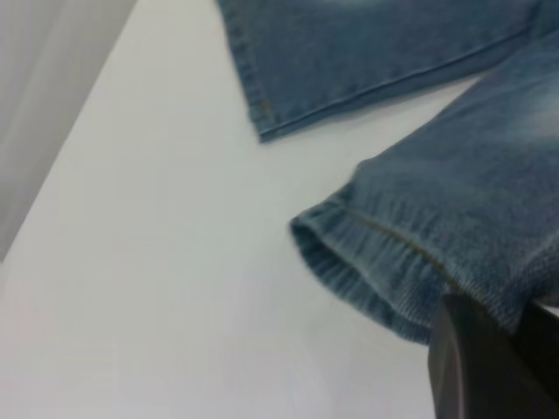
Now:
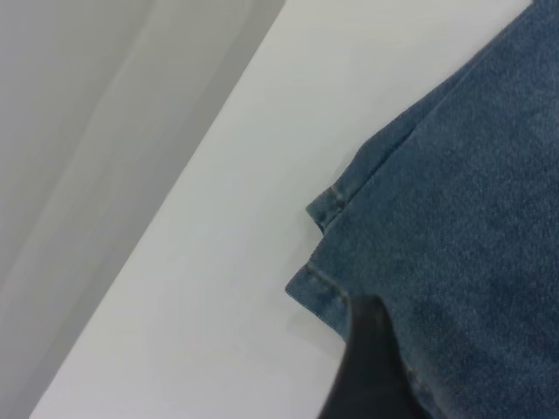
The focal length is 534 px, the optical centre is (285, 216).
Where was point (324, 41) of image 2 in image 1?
out of view
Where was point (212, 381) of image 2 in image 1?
[166, 113]
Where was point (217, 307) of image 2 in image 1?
[168, 70]
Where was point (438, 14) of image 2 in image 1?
out of view
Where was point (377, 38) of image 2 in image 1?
out of view
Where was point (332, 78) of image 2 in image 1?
out of view
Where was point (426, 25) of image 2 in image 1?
out of view
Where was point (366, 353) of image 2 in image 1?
on the gripper
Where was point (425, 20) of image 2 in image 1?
out of view
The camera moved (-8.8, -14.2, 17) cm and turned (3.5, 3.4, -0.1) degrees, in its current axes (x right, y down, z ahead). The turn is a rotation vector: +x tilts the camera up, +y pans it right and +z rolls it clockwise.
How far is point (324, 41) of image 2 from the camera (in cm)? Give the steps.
Match in image 1: out of view, so can't triangulate
Estimated depth ~ 27.6 cm
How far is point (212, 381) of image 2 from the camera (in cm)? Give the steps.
Match in image 1: (166, 113)
Lens distortion: small
With the camera's turn undone = (166, 113) rotated by (-3.5, -3.4, 0.1) degrees = (134, 145)
Shift in y = 145 - 381 = -236 px
Pixels from centre = 145 - 216 = -71 px
Depth = (focal length * move down - pixels from centre * move ahead) / shift = (534 * (-14.2) - (-71) * 17) / (-236) = (-7582.8 - (-1207)) / (-236) = -6375.8 / (-236) = 27.0 cm
